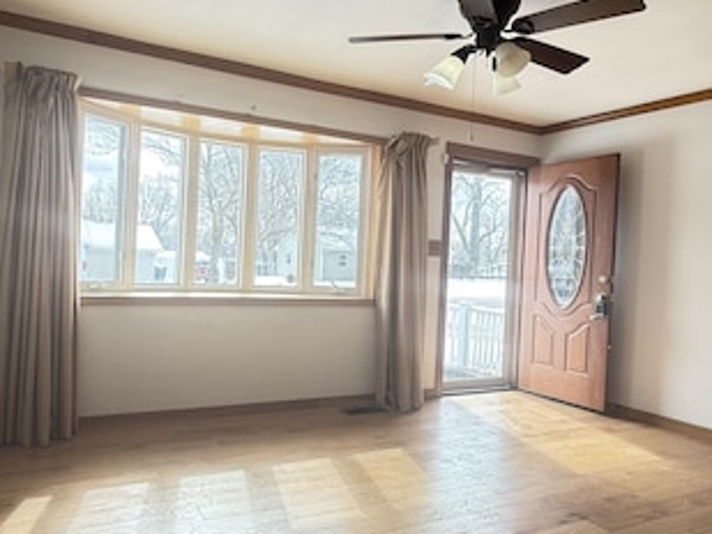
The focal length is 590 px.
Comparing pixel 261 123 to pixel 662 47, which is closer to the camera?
pixel 662 47

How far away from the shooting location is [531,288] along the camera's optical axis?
214 inches

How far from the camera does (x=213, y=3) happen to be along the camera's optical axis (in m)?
3.10

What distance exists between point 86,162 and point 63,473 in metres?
1.97

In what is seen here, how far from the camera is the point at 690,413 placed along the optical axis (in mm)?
4465

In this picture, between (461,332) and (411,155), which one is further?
(461,332)

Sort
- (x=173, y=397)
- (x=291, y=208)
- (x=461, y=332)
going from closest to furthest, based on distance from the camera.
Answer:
(x=173, y=397), (x=291, y=208), (x=461, y=332)

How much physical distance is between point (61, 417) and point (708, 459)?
4.01 metres

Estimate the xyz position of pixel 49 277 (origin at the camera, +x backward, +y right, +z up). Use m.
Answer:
(-3.29, -1.79, -0.06)

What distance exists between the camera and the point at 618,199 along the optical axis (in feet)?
16.2

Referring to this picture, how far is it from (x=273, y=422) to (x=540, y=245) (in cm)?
288

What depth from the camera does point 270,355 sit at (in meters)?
4.29

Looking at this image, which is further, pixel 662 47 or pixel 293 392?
pixel 293 392

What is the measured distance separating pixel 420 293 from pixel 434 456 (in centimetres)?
147

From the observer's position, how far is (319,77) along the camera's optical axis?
432 centimetres

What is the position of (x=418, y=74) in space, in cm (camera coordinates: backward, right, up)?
(-420, 42, 136)

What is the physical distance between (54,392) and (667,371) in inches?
170

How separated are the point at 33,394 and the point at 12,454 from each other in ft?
1.10

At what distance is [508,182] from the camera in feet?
18.8

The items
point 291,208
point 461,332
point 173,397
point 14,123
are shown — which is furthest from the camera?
point 461,332

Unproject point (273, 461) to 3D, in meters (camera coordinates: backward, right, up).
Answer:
(-3.28, -0.48, -1.10)

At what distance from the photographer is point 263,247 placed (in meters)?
4.52

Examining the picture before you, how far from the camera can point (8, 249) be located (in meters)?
3.21
